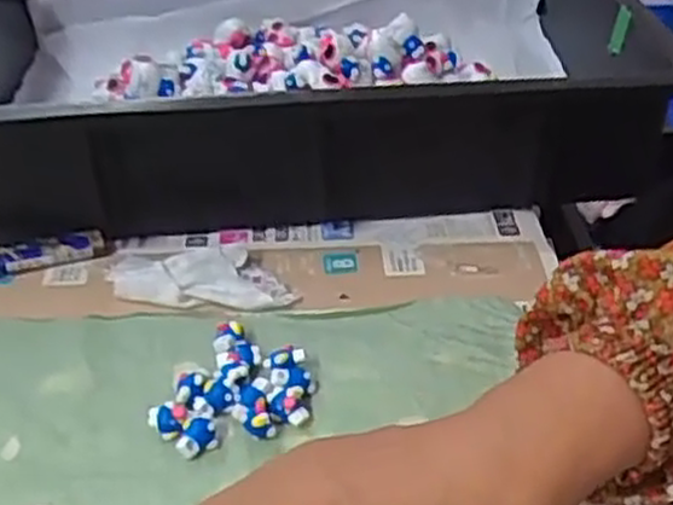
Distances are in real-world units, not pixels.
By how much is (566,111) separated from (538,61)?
0.26m

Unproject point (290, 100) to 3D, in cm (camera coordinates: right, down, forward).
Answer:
(-2.3, -8.0, 49.8)

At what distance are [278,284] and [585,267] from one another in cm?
21.1

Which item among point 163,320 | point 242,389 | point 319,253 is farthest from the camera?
point 319,253

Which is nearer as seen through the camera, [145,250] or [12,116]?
[12,116]

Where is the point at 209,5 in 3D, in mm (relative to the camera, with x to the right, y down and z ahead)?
(-98, -193, 752)

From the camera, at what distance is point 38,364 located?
0.47 meters

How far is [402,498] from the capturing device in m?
0.27

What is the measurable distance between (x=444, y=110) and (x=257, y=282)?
0.14 m

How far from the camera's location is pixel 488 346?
46.3 centimetres

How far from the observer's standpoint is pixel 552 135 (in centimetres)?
52.5

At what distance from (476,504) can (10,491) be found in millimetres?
228

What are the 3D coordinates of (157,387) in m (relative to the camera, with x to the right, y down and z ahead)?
(-0.088, 0.067, 0.454)

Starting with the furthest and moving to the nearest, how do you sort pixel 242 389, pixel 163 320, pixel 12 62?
pixel 12 62 → pixel 163 320 → pixel 242 389

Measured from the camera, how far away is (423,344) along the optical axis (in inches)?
18.40

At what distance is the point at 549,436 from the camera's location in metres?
0.29

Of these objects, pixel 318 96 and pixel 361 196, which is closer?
pixel 318 96

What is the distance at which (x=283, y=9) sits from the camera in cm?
76.8

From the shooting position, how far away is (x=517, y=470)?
0.912ft

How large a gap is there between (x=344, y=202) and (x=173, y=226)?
0.10m

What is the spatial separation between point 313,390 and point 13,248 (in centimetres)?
19.7

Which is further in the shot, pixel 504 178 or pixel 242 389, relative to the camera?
pixel 504 178

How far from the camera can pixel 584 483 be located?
29.1 centimetres
